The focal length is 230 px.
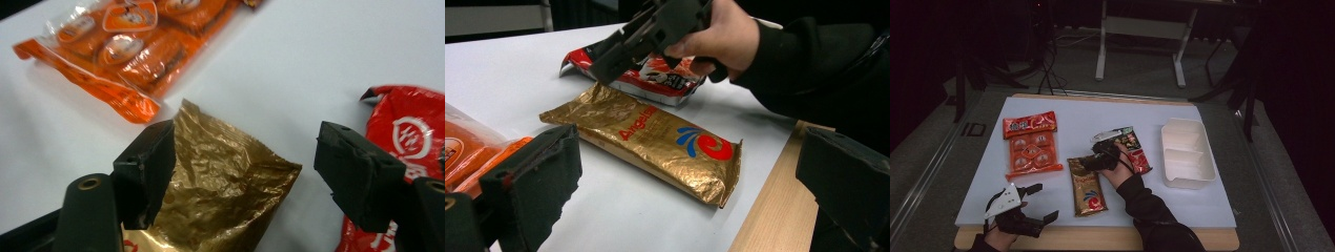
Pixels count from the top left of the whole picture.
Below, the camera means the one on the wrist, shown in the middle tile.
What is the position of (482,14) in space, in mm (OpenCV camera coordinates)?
(-1110, -672, 1359)

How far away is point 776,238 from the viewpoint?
0.197m

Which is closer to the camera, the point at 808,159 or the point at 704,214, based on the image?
the point at 808,159

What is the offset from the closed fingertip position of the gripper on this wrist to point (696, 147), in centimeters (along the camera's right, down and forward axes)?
(1.7, 1.4, 9.9)

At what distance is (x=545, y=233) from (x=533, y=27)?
1957 millimetres

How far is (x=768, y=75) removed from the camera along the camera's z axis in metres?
0.244

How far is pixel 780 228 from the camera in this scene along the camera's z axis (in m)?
0.208

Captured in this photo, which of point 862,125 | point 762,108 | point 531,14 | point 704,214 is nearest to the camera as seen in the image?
point 704,214

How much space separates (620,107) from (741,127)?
0.161 m

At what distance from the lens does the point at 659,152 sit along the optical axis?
20.0 centimetres

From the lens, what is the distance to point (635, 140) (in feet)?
0.670

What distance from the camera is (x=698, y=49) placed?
220 millimetres

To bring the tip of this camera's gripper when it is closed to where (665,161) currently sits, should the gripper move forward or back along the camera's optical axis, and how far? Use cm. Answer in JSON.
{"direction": "forward", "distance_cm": 8.3}

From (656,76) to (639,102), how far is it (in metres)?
0.071

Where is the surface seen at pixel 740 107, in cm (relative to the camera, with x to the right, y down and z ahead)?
(11.2, -2.7, 34.4)

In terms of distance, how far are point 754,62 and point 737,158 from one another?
4.00 inches

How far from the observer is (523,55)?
1.212 feet

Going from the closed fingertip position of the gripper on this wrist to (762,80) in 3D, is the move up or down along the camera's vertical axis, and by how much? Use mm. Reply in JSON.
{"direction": "up", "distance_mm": 57}

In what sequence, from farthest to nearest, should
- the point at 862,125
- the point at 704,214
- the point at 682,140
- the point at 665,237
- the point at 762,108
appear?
the point at 762,108 > the point at 862,125 > the point at 682,140 > the point at 704,214 > the point at 665,237

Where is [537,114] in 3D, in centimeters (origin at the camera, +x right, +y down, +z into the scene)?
(-14.5, -1.2, 25.2)

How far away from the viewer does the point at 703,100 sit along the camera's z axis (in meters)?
0.343

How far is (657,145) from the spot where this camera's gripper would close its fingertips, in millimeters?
95

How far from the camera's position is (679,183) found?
0.619 ft

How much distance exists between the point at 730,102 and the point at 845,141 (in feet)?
0.914

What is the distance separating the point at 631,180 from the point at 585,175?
4.0 cm

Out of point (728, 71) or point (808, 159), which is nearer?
point (808, 159)
